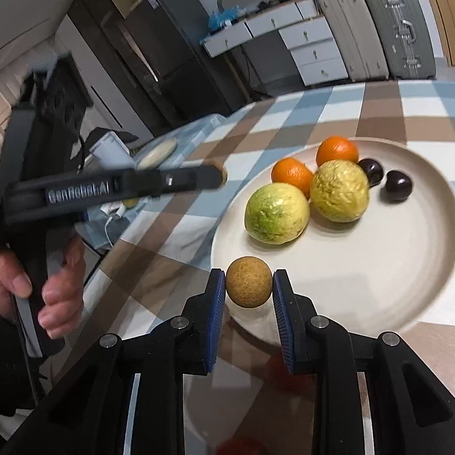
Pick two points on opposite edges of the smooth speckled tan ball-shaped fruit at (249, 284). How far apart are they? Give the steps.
Physical span ≈ 2.8 cm
Opposite edges: (249, 256), (249, 309)
Span in pixels = 309 - 256 = 53 px
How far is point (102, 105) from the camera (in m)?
2.574
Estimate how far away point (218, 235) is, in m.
0.205
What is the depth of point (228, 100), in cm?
191.0
